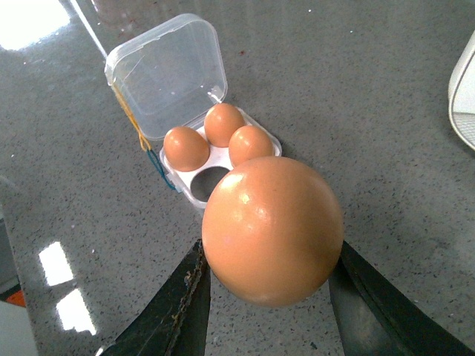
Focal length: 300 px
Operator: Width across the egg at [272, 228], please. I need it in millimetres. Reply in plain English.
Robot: Roughly 39 millimeters.
